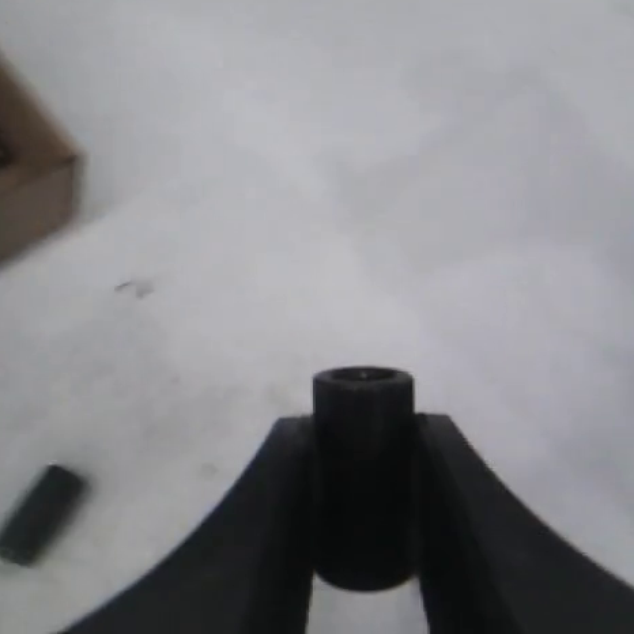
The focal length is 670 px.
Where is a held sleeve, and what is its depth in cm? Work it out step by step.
Location: (363, 391)
Opposite edges: (365, 366), (365, 591)
Size in the image = 591 − 366 = 225 px
Real size ≈ 3.8 cm
Distance = focal length × real size ÷ size in the image = 670 × 3.8 ÷ 225 = 11.3 cm
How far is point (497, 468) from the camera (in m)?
0.338
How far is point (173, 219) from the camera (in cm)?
32.5
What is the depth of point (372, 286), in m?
0.353
